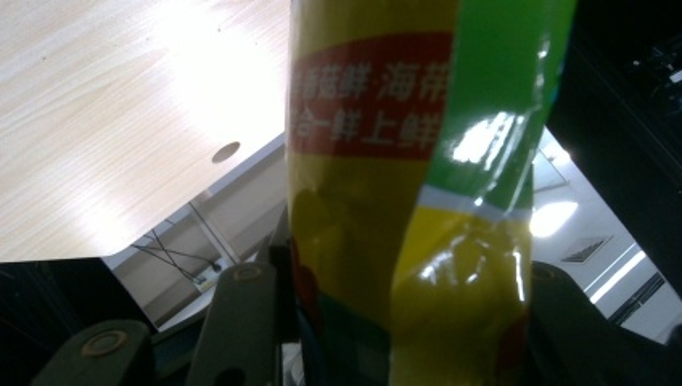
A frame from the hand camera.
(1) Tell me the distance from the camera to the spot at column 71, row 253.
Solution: Maybe 52.5 cm.
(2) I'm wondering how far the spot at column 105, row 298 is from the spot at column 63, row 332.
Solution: ~15.9 cm
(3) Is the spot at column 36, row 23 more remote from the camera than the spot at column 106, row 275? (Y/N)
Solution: N
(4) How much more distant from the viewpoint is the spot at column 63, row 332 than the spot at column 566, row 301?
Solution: Roughly 115.6 cm farther from the camera.
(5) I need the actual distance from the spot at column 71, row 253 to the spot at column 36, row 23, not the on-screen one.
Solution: Best guess: 43.9 cm.
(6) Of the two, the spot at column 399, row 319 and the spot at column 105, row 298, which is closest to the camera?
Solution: Should be the spot at column 399, row 319.
